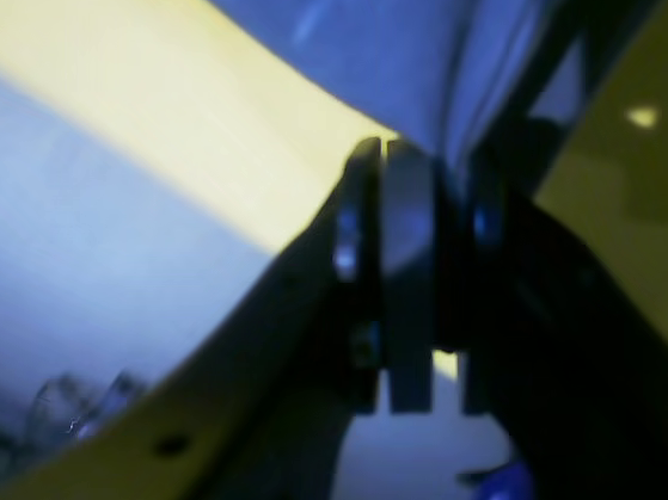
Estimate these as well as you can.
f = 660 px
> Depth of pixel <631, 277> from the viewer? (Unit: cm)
Approximately 20.5 centimeters.
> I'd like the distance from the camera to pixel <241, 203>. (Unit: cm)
Approximately 23.5 centimeters.
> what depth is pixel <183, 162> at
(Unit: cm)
Approximately 23.2 centimeters.
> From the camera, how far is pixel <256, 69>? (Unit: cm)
Approximately 19.9 centimeters.
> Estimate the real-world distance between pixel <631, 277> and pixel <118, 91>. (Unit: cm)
Approximately 17.7 centimeters.
